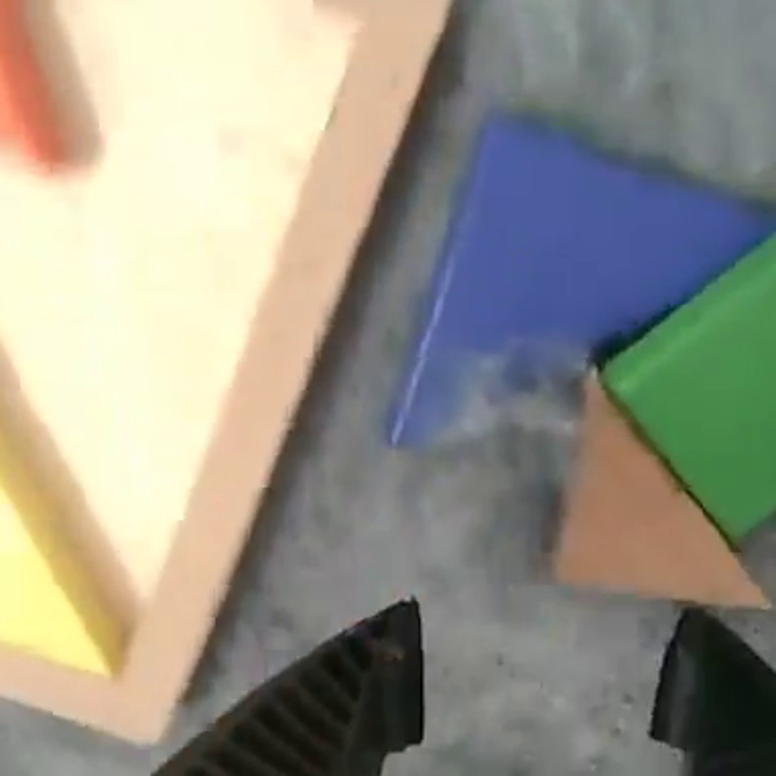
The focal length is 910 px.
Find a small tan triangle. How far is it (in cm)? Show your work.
Pixel: (638, 525)
Opposite edges: (564, 582), (682, 488)
Apparent size = sqrt((682 - 564)^2 + (582 - 488)^2) = 151 px
Physical size ≈ 2.3 cm
Distance from the camera = focal length * physical size / apparent size = 910 * 2.3 / 151 = 13.9 cm
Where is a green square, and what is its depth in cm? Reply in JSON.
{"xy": [764, 370], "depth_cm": 12.8}
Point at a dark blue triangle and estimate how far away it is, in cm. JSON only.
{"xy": [588, 252], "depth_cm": 12.6}
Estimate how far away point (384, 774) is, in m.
0.16
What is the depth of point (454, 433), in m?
0.13
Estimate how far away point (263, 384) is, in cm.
12.9
